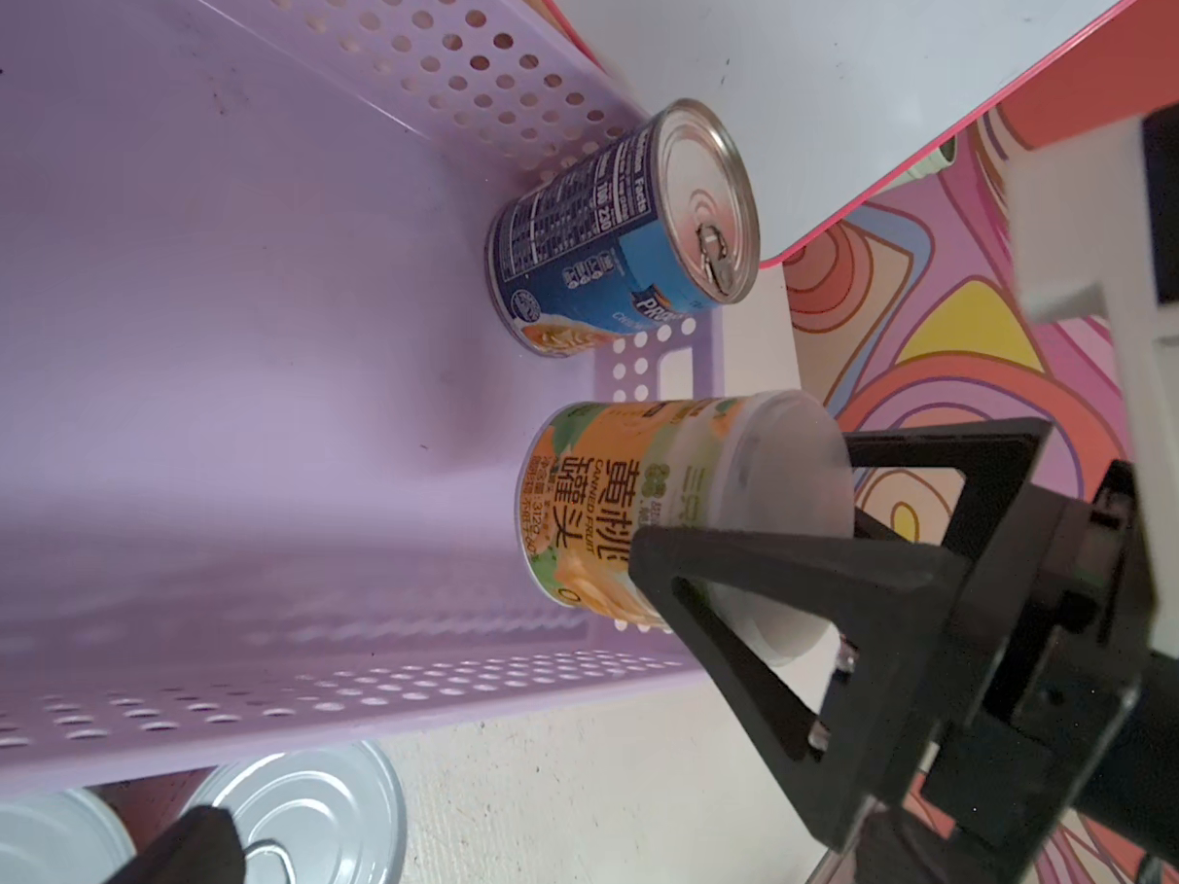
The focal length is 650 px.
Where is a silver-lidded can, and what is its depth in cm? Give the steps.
Location: (624, 249)
Edges: (487, 273), (749, 187)
Size in the image = √((749 − 487)² + (273 − 187)²) = 276 px
True size ≈ 13.2 cm
Distance from the camera = focal length × true size / size in the image = 650 × 13.2 / 276 = 31.1 cm
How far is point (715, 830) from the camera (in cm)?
43.9
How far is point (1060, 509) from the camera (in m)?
0.159
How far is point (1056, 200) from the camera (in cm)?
12.9
